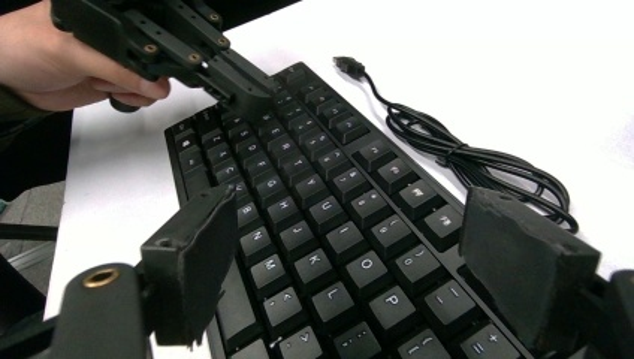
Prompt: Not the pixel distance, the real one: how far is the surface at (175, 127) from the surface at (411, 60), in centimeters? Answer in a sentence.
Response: The surface at (411, 60) lies at a distance from the surface at (175, 127) of about 20.2 centimeters.

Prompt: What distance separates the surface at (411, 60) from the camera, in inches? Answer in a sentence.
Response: The surface at (411, 60) sits 10.8 inches from the camera.

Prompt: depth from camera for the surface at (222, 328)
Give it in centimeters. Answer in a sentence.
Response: From the lens, the surface at (222, 328) is about 13.9 centimeters away.

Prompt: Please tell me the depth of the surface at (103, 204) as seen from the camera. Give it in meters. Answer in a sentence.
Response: Measured from the camera, the surface at (103, 204) is 0.238 meters away.

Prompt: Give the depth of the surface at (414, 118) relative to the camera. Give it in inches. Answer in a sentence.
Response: The z-distance from the camera to the surface at (414, 118) is 8.5 inches.

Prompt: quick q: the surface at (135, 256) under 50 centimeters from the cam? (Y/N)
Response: Y

